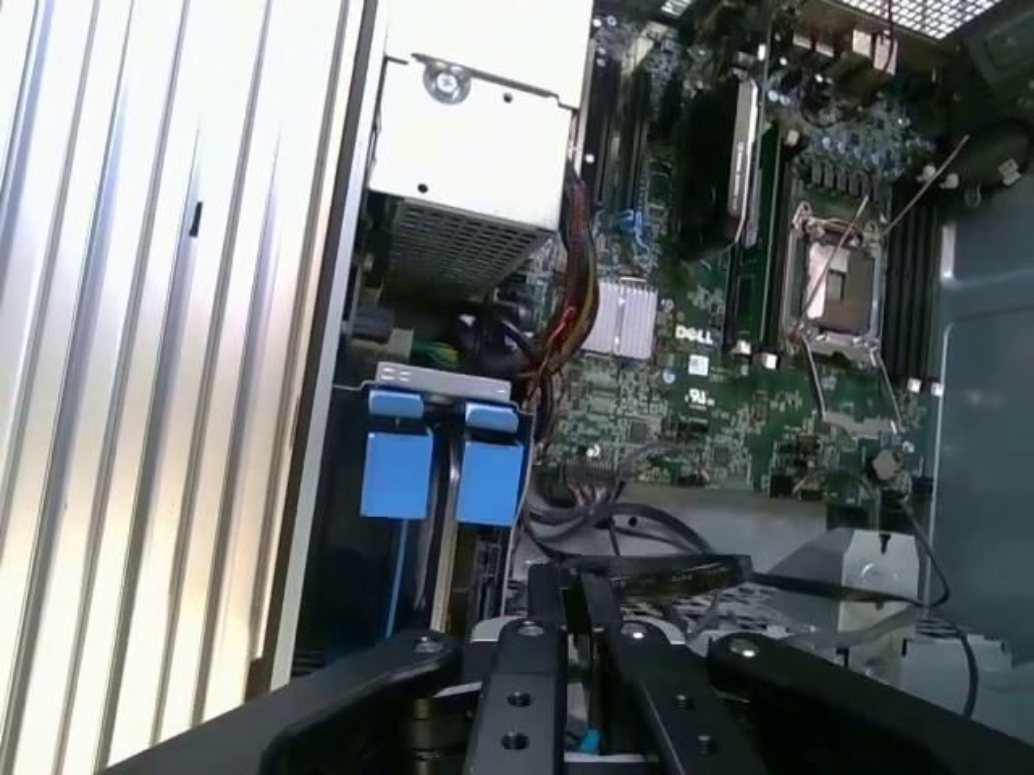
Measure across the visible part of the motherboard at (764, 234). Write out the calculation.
Real size ≈ 27.8 cm
Opposite edges: (733, 487), (786, 58)
Size in the image = sqrt((786 - 733)^2 + (487 - 58)^2) = 432 px
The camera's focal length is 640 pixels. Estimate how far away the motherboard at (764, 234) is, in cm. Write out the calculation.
Distance = focal length * real size / size in the image = 640 * 27.8 / 432 = 41.2 cm
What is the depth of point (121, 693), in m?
0.313
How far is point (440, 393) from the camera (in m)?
0.207
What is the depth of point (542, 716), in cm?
8.4
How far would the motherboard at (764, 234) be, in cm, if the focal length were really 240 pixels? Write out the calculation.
Distance = focal length * real size / size in the image = 240 * 27.8 / 432 = 15.4 cm
